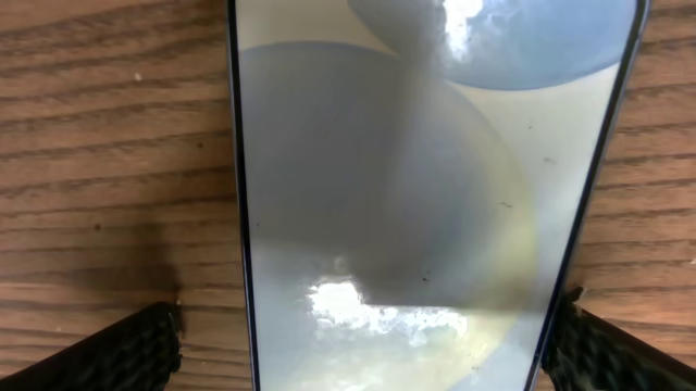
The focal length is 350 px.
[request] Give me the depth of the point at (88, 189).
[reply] 0.085 m.
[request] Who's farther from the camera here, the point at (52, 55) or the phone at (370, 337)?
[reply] The phone at (370, 337).
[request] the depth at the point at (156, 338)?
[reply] 0.083 m.
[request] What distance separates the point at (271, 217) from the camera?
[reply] 0.083 m.
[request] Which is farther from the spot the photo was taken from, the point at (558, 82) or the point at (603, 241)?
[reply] The point at (603, 241).
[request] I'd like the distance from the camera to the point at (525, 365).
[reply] 0.099 m.
